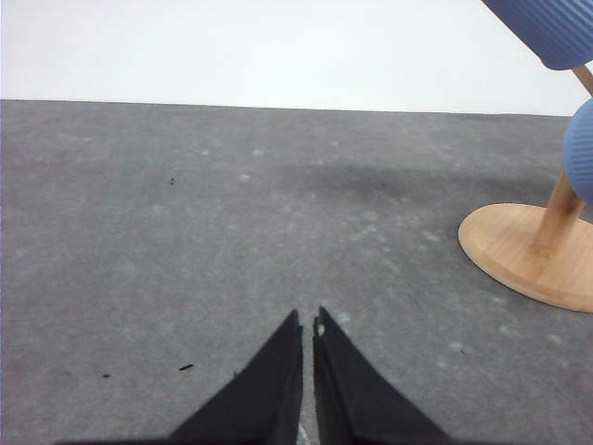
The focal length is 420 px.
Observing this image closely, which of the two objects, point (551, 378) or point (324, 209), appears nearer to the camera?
point (551, 378)

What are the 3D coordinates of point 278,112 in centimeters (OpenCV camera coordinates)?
(-4.9, -17.9, 68.9)

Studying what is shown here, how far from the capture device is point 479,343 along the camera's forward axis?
0.940ft

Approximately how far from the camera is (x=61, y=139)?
0.53m

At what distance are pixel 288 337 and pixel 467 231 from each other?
0.33 meters

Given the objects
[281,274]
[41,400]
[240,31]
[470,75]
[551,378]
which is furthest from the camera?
[470,75]

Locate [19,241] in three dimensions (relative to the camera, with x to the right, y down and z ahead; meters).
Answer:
(-0.236, 0.016, 0.346)

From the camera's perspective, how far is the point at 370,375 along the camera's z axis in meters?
0.09

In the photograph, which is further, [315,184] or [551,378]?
[315,184]

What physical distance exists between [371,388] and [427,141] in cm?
58.6

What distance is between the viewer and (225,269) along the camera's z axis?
33.4cm

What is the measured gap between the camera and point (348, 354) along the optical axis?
0.10m

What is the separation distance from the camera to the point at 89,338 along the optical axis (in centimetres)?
26.5

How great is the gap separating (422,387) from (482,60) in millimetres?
643

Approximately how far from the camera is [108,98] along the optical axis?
2.199 ft

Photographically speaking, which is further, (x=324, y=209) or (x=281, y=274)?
(x=324, y=209)

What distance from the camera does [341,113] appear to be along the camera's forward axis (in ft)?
2.33

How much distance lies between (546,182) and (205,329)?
1.501ft

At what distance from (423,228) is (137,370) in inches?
11.00

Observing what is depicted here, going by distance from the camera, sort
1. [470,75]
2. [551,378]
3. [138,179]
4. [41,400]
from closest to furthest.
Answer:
[41,400]
[551,378]
[138,179]
[470,75]

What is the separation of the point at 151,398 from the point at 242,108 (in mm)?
537

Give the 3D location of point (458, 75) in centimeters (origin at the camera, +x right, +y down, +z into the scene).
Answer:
(25.9, -25.3, 73.2)

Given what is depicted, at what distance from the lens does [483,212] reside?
425mm
